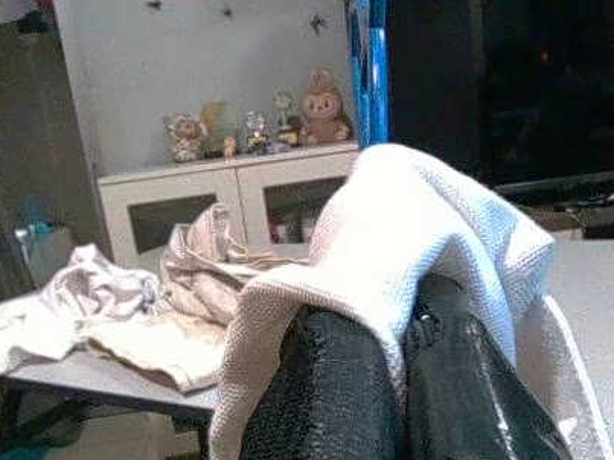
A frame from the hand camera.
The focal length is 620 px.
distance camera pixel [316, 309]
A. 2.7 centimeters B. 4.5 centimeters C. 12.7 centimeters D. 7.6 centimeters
D
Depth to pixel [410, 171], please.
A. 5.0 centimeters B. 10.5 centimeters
B
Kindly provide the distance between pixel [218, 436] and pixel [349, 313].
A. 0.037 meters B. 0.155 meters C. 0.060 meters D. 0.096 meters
A
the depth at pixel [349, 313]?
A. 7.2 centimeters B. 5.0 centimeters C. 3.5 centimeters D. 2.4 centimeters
A
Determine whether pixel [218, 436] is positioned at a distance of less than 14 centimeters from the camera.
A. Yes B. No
A
